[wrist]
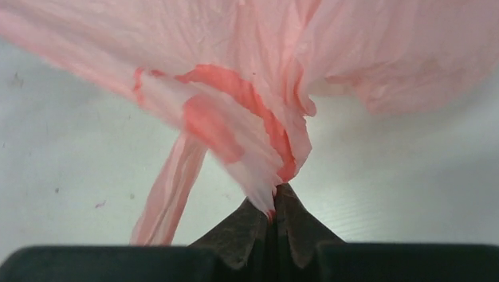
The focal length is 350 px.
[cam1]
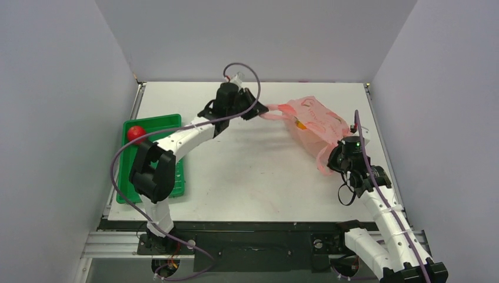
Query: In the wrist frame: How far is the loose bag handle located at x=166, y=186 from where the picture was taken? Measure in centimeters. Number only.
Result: 34.0
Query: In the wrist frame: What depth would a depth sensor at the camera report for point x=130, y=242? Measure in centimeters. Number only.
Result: 35.5
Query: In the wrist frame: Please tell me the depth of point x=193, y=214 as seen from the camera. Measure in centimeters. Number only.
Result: 33.1
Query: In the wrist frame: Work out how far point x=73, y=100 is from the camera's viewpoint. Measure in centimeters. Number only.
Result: 37.3
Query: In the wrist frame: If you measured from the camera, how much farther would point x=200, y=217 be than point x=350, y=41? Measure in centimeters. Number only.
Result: 12.0
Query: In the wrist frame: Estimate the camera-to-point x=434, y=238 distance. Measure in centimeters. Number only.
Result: 25.9
